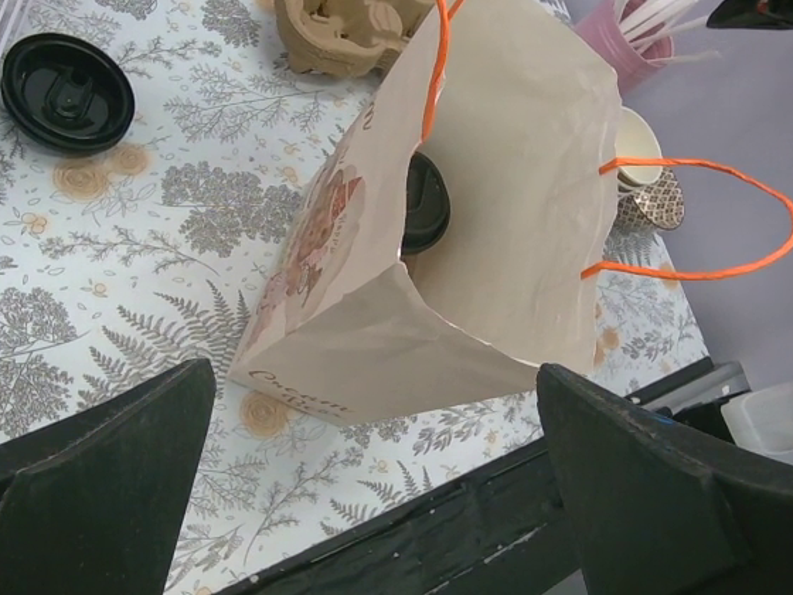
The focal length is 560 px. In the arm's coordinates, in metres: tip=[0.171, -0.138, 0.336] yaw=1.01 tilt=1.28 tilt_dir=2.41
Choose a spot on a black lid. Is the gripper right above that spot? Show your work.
Black lid: at (67, 94)
Going straight down, the gripper lands at: (164, 462)
Offset right in the picture ≈ -0.115 m
Offset up in the picture ≈ 0.271 m
Picture right, in the arm's axes = (cos(yaw), sin(yaw)) = (cos(1.01), sin(1.01)) = (0.532, 0.847)
Picture up, in the arm's axes = (-sin(yaw), cos(yaw)) = (-0.847, 0.532)
Move = offset right × picture right + offset up × picture up = -0.115 × (0.532, 0.847) + 0.271 × (-0.847, 0.532) = (-0.291, 0.047) m
Target = tip + move = (0.171, -0.138) + (-0.291, 0.047) = (-0.120, -0.091) m
Length of the move = √((-0.291)² + 0.047²) = 0.295 m
Lined up (within 0.02 m)? 0.295 ≥ 0.02, so no
